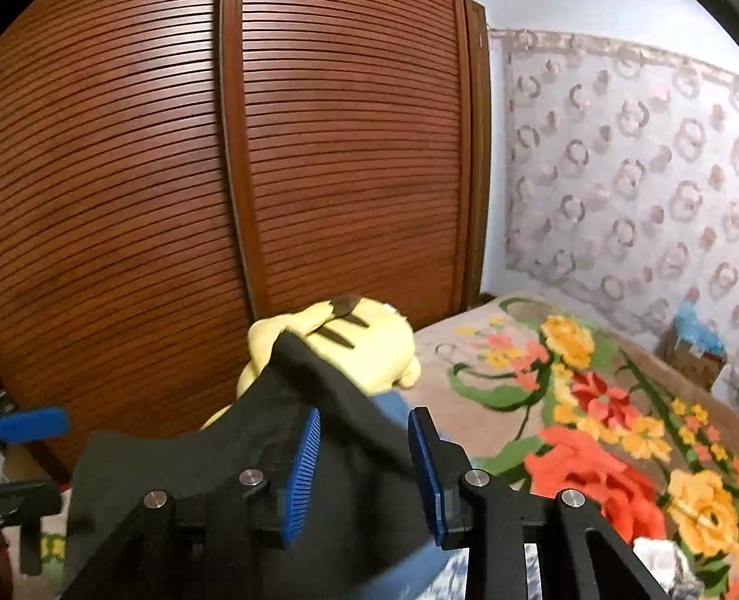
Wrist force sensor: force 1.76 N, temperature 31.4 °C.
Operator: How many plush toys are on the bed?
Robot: There is one plush toy on the bed.
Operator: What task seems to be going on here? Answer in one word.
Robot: Folding
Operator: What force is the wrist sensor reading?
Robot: The wrist sensor reads a force of 1.76 N.
Operator: How far from the camera would you say the floral blanket located at (604, 396) is?
Robot: Around 26.6 in.
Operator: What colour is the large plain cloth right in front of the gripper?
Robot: The cloth is black or very dark grey.
